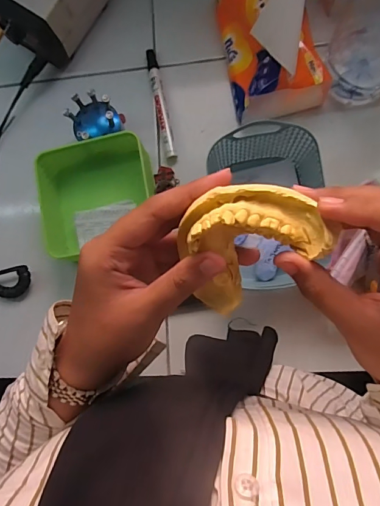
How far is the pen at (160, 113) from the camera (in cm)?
50.4
